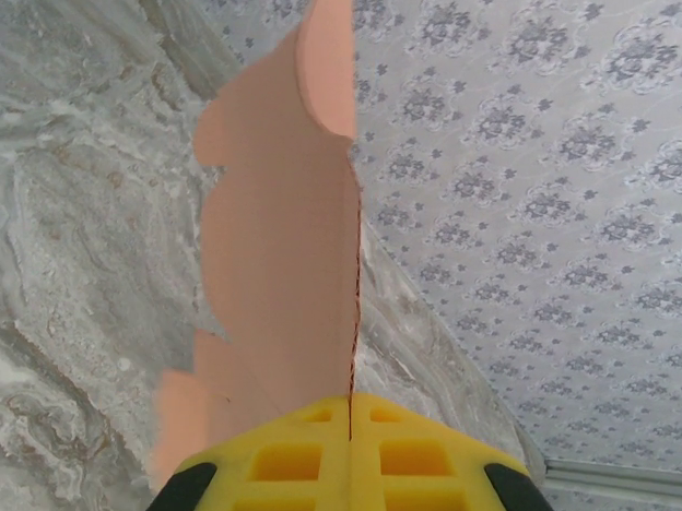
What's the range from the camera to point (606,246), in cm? Estimated at 50.0 centimeters.
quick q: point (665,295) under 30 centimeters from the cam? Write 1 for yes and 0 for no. 0
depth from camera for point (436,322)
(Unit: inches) The depth is 27.0 inches.
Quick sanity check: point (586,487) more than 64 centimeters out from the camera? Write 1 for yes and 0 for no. 1
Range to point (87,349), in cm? Somewhere near 34.9 centimeters.
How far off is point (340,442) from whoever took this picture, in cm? 6.8 centimeters from the camera.
